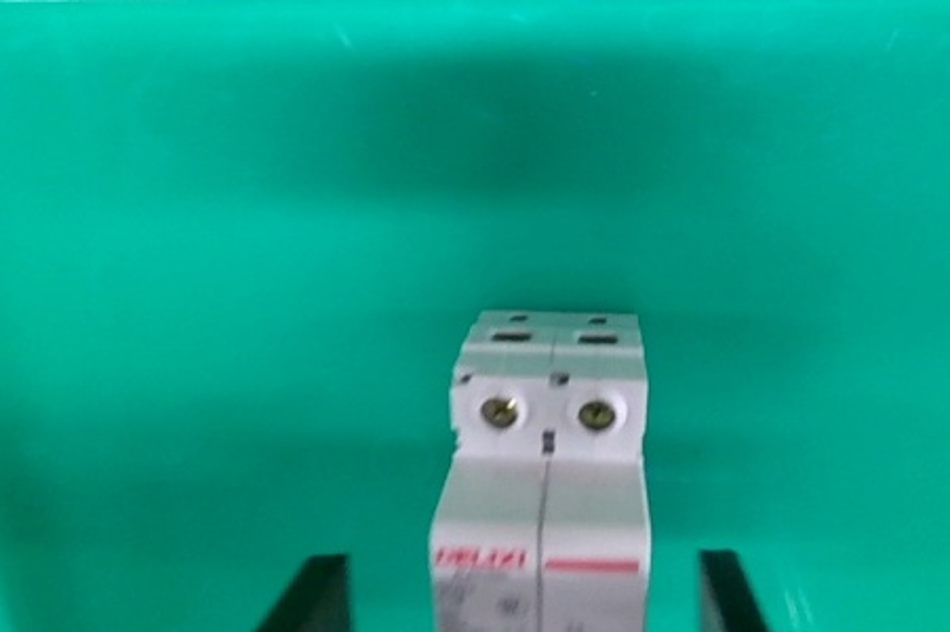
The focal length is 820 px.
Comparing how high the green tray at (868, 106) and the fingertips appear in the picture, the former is higher.
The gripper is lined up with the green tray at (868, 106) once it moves 73 mm right and 97 mm up.
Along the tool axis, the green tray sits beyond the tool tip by 19 mm.
